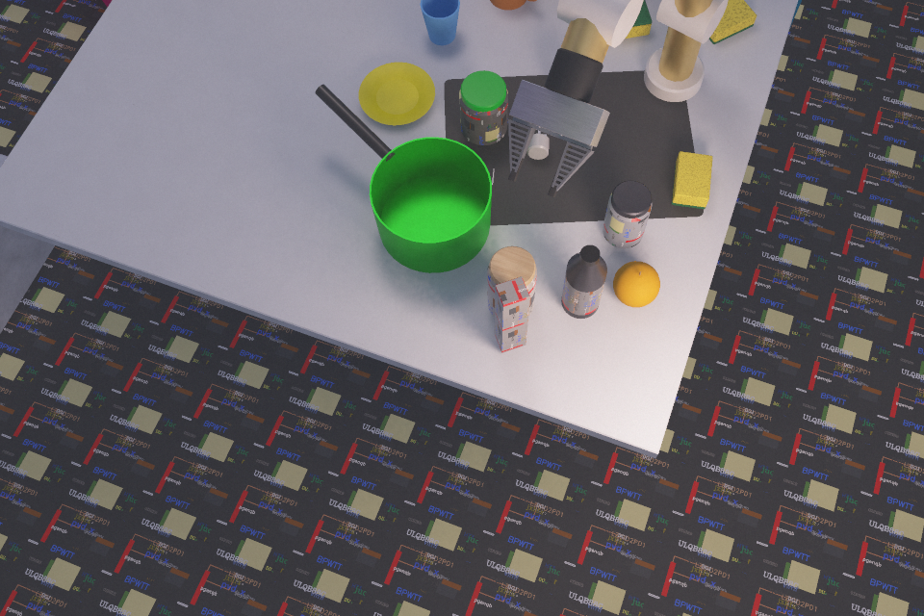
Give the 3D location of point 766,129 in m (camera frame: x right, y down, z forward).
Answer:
(0.816, -0.478, 2.541)

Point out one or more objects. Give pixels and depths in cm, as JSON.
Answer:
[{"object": "charger", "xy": [539, 146], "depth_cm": 165.7}]

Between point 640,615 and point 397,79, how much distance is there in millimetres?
1234

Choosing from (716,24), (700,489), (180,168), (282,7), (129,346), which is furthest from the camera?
(129,346)

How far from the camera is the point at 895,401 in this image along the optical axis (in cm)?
222.6

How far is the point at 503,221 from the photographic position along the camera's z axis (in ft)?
5.400

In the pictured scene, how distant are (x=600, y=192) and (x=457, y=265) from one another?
288mm

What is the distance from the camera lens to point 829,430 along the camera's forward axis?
2.202 metres

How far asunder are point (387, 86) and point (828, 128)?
136.0 cm

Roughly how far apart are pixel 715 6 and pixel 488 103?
0.399 m

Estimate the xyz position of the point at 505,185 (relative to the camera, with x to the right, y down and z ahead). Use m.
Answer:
(0.077, -0.217, 1.676)

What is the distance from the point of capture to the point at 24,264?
7.739 feet

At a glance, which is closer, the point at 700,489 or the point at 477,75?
the point at 477,75

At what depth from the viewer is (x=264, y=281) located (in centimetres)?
161.3

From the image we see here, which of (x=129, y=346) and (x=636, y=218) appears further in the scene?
(x=129, y=346)

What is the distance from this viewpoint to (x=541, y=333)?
5.119 feet

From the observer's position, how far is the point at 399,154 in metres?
1.596

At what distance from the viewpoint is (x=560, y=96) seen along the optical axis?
4.261 feet
